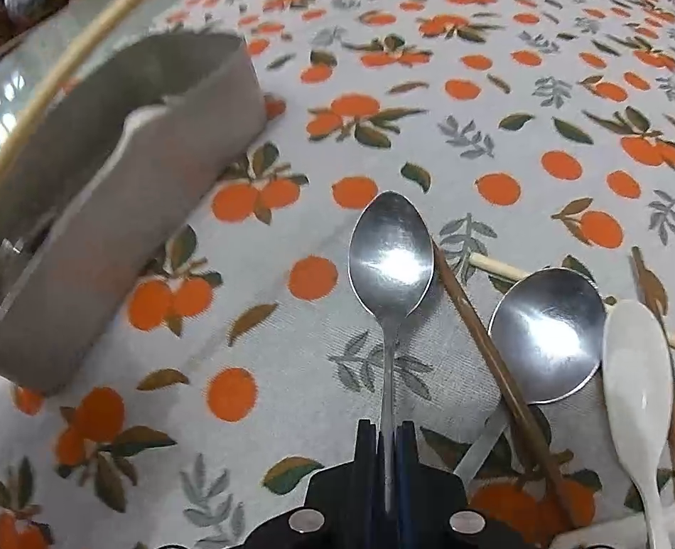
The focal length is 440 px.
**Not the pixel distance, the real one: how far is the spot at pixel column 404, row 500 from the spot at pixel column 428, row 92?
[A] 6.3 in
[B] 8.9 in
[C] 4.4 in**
B

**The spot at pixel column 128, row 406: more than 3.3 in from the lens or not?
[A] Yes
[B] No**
A

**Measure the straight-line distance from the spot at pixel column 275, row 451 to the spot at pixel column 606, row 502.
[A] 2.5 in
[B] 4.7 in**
B

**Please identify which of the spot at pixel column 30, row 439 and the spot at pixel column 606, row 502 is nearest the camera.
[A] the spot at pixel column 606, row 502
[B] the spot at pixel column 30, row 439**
A

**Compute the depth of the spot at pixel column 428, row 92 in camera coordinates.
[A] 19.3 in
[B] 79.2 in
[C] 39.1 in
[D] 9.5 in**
D

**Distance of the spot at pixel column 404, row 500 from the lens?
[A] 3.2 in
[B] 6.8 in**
A

